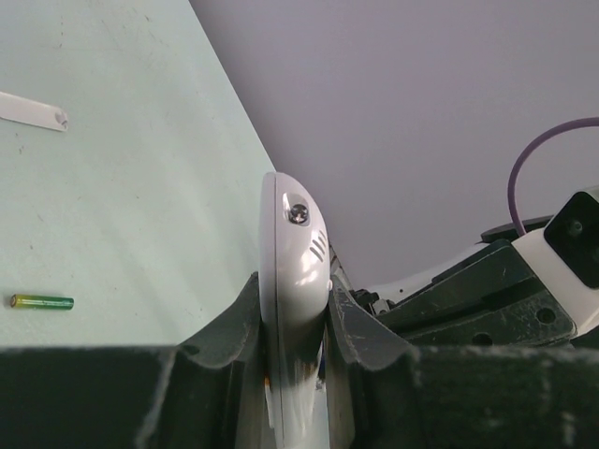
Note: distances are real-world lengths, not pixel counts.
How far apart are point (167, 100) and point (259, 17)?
1.135 ft

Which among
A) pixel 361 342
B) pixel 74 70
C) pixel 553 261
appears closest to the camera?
pixel 361 342

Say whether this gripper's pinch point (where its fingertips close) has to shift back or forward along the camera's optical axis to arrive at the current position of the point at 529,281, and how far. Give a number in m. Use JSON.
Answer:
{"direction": "forward", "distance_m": 0.044}

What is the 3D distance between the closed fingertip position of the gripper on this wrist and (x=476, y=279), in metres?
0.110

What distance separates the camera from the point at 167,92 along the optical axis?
21.83 inches

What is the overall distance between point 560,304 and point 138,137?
1.537 ft

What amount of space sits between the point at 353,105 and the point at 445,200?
27.9 cm

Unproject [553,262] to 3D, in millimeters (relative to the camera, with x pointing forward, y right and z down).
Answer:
(206, 143, 20)

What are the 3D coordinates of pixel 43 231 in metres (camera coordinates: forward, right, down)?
(0.318, -0.228, 0.004)

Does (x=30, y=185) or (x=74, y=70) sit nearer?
(x=30, y=185)

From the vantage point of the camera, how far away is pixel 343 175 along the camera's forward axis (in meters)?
0.816

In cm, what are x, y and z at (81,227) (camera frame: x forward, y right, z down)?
(35.1, -21.4, 0.0)

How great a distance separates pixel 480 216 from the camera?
758mm

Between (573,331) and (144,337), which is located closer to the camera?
(573,331)

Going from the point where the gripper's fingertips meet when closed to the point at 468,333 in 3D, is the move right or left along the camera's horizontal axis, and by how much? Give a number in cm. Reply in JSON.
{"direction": "right", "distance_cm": 8.7}

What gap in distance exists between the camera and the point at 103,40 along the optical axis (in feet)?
1.562

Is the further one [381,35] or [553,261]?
[381,35]

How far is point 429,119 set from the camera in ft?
2.385

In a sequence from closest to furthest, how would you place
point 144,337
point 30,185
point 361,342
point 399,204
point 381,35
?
1. point 361,342
2. point 30,185
3. point 144,337
4. point 381,35
5. point 399,204

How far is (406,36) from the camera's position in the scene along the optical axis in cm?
69.2

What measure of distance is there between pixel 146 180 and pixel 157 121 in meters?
0.109

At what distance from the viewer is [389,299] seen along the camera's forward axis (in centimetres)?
51.1

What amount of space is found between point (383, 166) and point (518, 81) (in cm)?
28.7

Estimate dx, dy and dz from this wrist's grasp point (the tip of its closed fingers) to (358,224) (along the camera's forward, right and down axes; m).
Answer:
(0.692, 0.131, -0.023)

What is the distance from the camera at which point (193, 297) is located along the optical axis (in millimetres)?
446

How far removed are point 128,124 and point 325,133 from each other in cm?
43.8

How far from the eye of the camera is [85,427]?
3.0 centimetres
